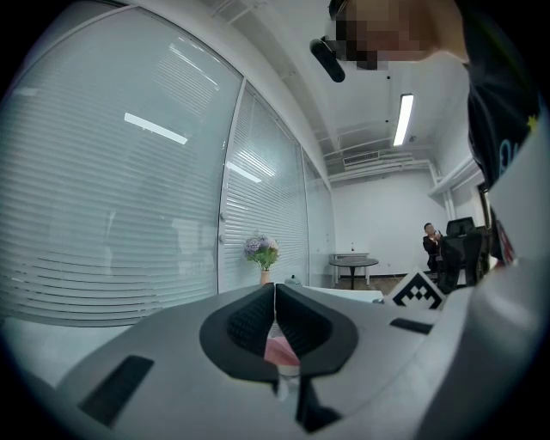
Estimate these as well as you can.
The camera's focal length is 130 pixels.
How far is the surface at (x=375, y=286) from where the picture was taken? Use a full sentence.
The z-distance from the camera to the surface at (x=375, y=286) is 2.128 metres.

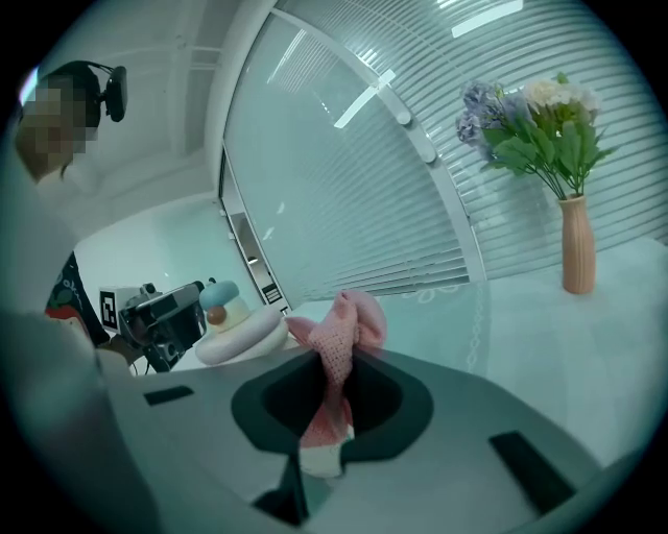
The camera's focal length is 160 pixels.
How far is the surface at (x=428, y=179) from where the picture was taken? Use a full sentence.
The z-distance from the camera to the surface at (x=428, y=179) is 0.293 metres.

